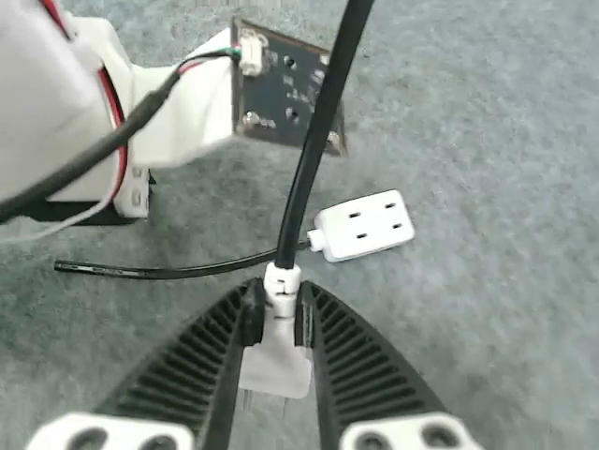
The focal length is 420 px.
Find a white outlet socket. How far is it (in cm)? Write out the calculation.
Pixel: (364, 226)
Opposite edges: (309, 240), (408, 214)
Apparent size = sqrt((408 - 309)**2 + (240 - 214)**2) = 102 px
True size ~ 5.7 cm
Depth = focal length * true size / apparent size = 420 * 5.7 / 102 = 23.5 cm
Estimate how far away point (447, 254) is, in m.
0.25
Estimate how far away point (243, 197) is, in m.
0.24
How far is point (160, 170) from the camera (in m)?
0.23
